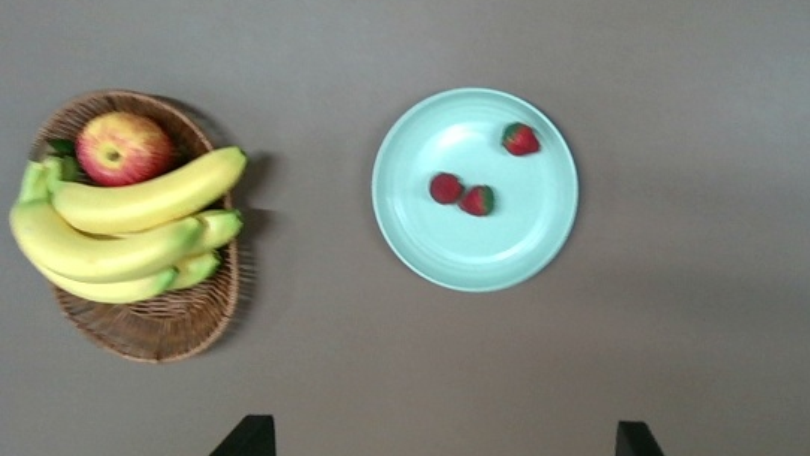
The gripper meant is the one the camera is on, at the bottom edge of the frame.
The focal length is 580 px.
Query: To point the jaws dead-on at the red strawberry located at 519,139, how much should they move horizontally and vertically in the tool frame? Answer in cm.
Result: right: 4.4 centimeters, then up: 11.8 centimeters
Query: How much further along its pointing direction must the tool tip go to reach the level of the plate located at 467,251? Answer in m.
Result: 0.431 meters
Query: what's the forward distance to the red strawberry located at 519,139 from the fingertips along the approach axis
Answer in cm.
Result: 39.2 centimeters
